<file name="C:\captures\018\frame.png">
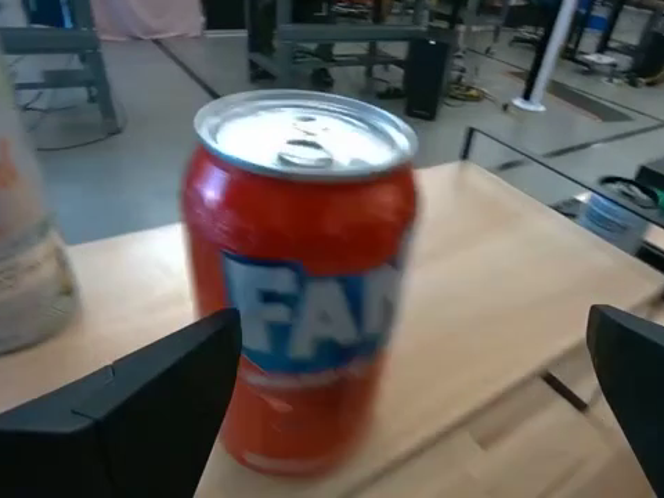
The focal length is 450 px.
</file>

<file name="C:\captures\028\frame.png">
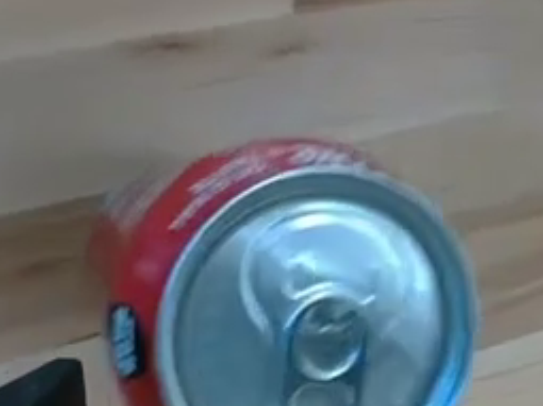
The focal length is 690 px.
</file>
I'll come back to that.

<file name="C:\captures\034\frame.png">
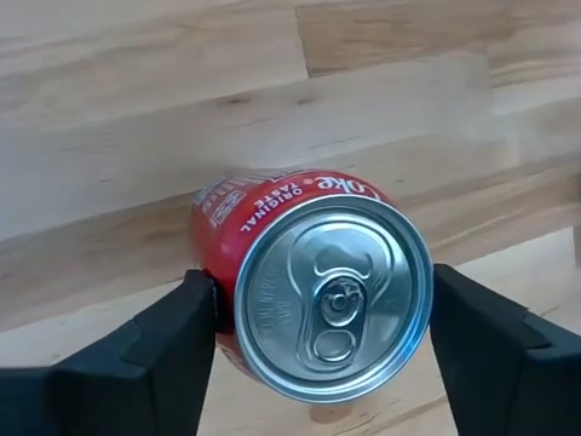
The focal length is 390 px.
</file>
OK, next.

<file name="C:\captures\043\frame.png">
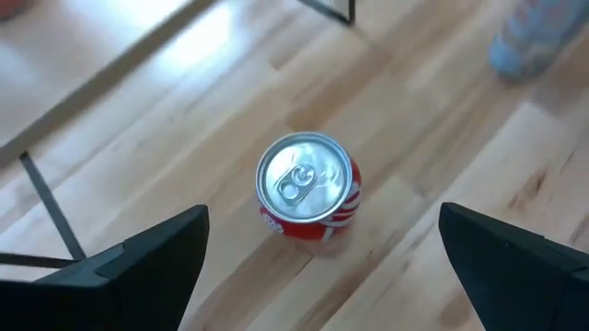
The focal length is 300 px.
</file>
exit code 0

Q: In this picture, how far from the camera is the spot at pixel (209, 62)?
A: 0.38 m
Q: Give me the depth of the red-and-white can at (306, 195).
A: 0.16 m
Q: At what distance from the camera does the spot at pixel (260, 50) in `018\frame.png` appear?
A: 3.58 m
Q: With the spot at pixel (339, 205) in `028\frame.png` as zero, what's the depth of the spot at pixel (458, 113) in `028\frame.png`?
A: 0.14 m
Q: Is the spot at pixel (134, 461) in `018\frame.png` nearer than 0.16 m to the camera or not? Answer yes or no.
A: Yes
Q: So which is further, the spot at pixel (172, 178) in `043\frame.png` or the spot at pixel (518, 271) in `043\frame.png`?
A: The spot at pixel (172, 178) in `043\frame.png`
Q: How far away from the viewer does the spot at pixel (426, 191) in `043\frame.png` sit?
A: 0.27 m
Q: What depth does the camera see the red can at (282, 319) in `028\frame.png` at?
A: 0.11 m
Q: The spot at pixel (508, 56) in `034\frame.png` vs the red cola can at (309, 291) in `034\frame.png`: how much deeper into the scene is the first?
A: 0.15 m
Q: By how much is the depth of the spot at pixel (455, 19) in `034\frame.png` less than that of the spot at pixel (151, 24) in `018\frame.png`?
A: 4.33 m
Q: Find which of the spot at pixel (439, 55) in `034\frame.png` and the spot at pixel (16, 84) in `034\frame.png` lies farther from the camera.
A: The spot at pixel (439, 55) in `034\frame.png`
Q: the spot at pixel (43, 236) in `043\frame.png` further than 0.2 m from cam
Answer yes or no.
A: Yes
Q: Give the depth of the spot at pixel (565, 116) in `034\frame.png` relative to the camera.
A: 0.27 m
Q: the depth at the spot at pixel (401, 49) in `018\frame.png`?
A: 3.98 m
